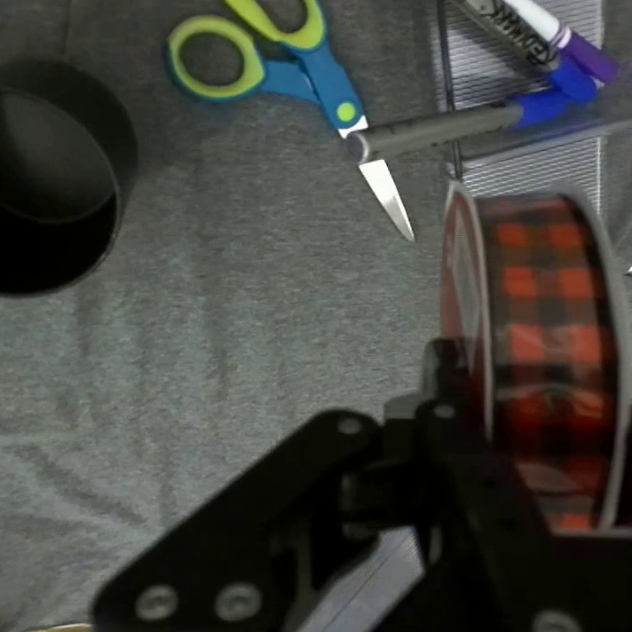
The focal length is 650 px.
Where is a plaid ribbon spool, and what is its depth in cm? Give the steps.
Location: (543, 337)
Endpoints: (471, 372), (617, 356)
Span in pixels = √((617 − 471)² + (372 − 356)²) = 147 px
Physical span ≈ 3.1 cm
Depth = focal length × physical span ÷ span in pixels = 650 × 3.1 ÷ 147 = 13.7 cm
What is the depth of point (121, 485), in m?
0.439
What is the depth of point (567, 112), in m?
0.387
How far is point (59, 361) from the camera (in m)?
0.388
